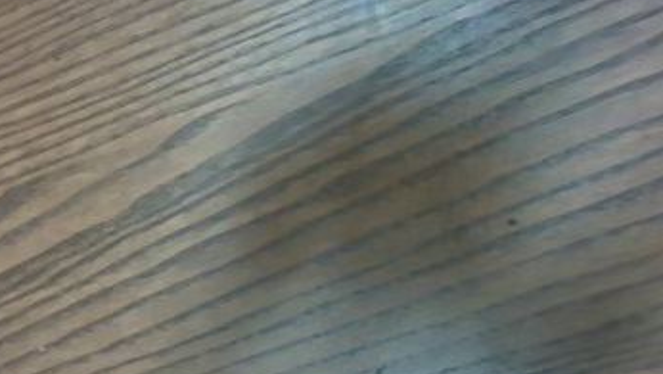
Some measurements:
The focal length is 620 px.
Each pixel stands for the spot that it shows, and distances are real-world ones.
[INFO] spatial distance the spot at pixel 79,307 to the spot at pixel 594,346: 17.7 centimetres
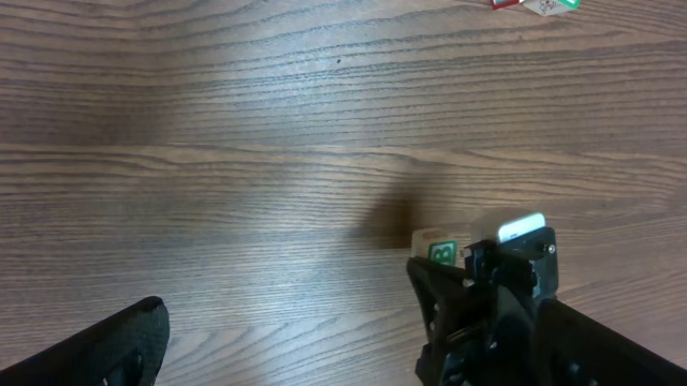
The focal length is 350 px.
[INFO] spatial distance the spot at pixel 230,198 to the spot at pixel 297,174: 5.6 centimetres
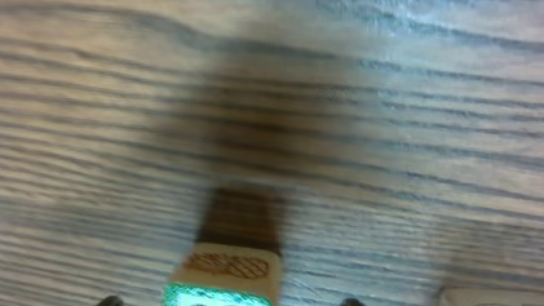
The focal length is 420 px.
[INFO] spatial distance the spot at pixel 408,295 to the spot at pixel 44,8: 14.7 centimetres
